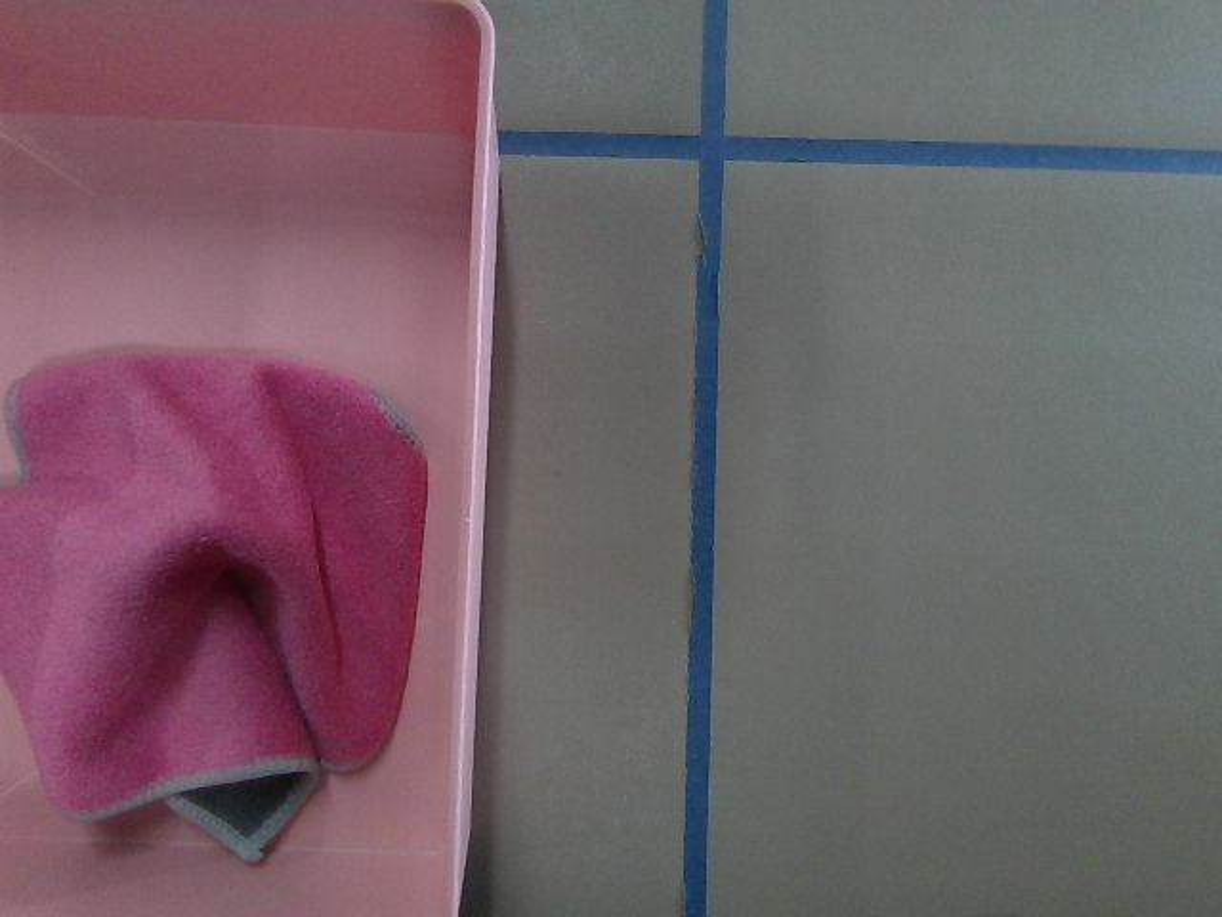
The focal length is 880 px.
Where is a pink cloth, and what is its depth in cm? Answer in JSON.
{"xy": [214, 516], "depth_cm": 32.3}
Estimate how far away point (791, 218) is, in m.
0.38
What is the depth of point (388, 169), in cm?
36.9
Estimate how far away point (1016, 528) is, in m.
0.38
